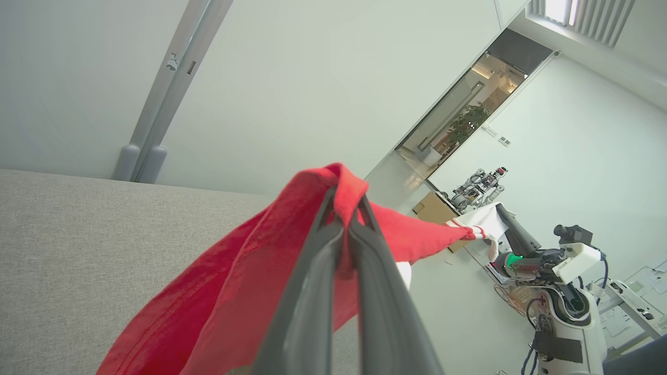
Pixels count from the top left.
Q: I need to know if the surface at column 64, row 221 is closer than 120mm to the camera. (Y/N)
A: N
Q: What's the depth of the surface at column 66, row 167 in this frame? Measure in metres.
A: The depth is 0.576m.
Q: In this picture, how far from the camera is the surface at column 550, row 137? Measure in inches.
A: The surface at column 550, row 137 sits about 120.5in away.
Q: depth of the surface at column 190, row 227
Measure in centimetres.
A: The camera is 40.9cm from the surface at column 190, row 227.
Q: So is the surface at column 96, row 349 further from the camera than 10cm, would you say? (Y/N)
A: Y
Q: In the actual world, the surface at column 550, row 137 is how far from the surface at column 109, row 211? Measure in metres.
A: Estimated: 4.075m.
